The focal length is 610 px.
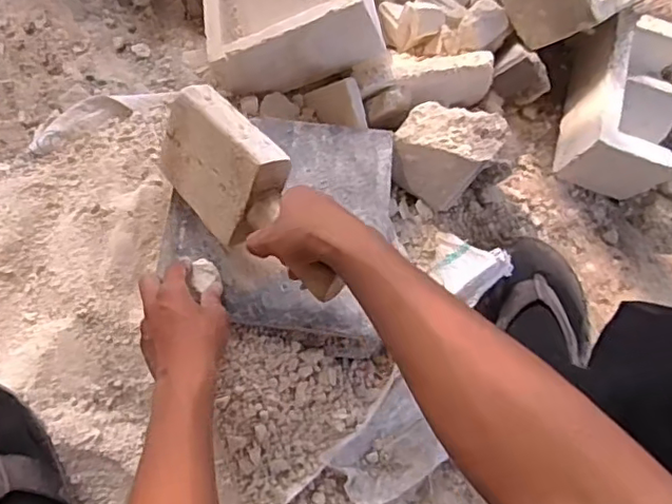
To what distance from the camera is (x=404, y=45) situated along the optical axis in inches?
31.60

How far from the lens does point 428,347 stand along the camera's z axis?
388mm

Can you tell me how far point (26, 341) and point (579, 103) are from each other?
2.367ft

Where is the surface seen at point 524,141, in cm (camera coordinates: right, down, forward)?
(24.3, -15.0, 85.0)

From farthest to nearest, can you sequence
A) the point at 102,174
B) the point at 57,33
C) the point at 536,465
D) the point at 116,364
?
the point at 57,33, the point at 102,174, the point at 116,364, the point at 536,465

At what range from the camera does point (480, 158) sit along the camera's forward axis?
2.326ft

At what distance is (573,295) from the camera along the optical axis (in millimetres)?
745

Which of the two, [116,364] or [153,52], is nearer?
[116,364]

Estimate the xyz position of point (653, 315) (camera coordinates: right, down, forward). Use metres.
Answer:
(0.241, 0.047, 0.521)

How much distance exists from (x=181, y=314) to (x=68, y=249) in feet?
0.678

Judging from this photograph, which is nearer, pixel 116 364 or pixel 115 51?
pixel 116 364

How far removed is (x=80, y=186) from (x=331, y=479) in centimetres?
43.2

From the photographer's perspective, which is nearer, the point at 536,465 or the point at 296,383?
the point at 536,465

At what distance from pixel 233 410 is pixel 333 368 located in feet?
0.385

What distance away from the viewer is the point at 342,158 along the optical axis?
70.5 cm

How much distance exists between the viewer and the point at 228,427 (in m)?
0.619

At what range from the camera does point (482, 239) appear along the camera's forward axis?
2.589ft

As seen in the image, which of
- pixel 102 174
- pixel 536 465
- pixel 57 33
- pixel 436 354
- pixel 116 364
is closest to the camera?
pixel 536 465

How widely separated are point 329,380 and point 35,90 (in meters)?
0.528

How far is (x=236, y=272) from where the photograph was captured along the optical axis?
64.1cm

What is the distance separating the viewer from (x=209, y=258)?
64.1 centimetres

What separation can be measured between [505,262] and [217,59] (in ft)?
1.324

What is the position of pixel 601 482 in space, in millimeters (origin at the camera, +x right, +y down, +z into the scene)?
(122, 108, 318)
